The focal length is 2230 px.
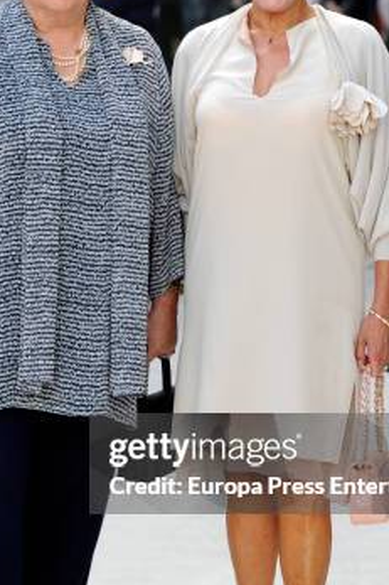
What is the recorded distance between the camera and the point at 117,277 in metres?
4.39

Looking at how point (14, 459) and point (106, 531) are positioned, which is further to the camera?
point (106, 531)

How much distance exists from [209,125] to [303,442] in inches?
25.9

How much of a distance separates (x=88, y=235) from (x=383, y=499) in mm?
794

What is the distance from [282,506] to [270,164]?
696 mm

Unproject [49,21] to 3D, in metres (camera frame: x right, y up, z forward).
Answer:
(-0.29, 0.54, 4.43)

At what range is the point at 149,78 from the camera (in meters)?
4.48

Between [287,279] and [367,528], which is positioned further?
[367,528]

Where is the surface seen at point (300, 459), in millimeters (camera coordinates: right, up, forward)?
(211, -332, 4444)

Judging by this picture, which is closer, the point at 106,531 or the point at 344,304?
the point at 344,304

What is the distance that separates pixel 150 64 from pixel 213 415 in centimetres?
72

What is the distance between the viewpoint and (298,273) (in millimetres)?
4444

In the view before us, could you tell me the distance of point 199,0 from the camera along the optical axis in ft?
53.3

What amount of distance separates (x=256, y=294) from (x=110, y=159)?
1.32ft

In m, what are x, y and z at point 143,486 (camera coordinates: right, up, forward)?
(-0.12, -0.45, 5.19)

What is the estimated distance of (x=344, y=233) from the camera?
448 cm

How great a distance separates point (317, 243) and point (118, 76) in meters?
0.52

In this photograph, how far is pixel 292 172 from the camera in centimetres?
442

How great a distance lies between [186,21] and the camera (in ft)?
53.0

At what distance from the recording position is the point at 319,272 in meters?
4.46

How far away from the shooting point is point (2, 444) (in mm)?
4406
